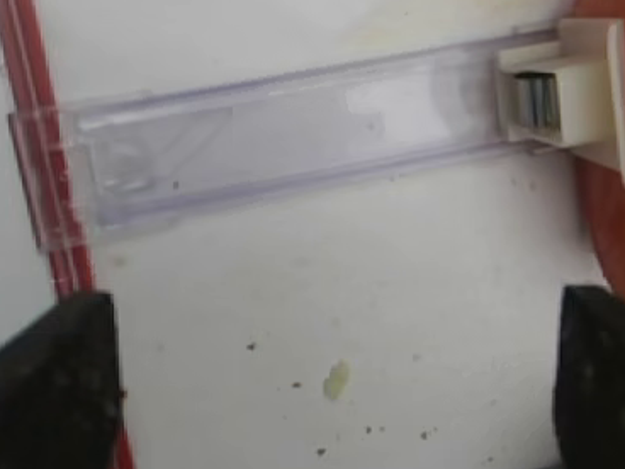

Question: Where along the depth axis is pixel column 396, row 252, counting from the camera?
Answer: 248 mm.

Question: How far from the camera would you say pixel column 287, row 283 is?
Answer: 247 mm.

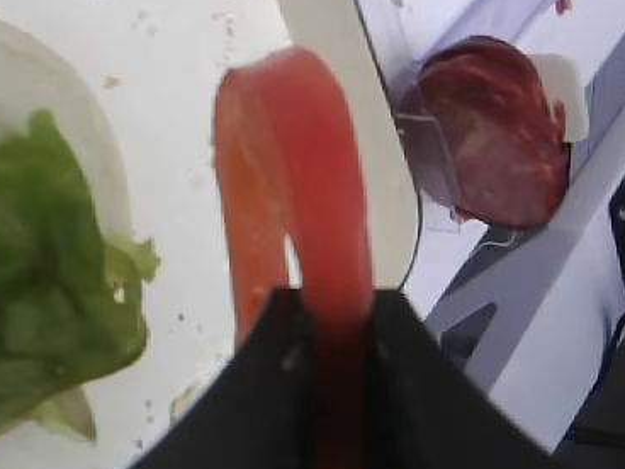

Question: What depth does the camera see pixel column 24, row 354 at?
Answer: 174 mm.

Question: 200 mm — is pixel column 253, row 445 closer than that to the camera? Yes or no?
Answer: Yes.

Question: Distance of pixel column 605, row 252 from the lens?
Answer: 454 mm.

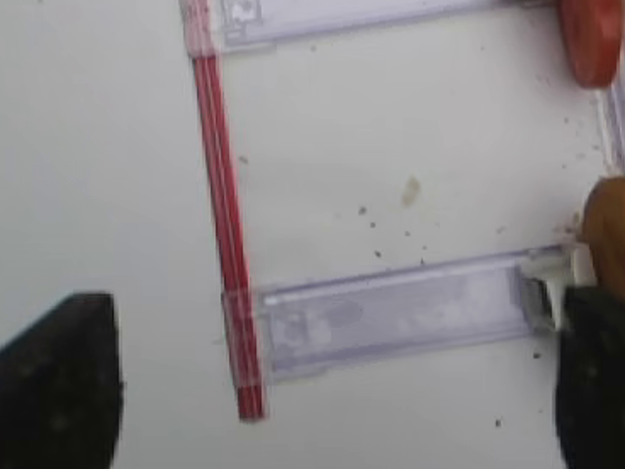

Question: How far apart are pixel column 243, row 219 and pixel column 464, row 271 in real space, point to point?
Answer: 94 mm.

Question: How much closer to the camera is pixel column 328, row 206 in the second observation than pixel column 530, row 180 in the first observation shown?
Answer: 136 mm.

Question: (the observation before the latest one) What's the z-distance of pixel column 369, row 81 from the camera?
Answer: 265 mm.

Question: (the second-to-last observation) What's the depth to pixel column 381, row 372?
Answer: 94 mm.

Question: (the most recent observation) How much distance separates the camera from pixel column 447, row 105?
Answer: 344 mm.

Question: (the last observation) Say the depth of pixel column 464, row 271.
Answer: 345 mm.

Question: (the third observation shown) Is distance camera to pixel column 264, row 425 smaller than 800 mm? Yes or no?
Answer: Yes.

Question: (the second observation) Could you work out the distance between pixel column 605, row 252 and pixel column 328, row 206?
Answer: 377 mm.

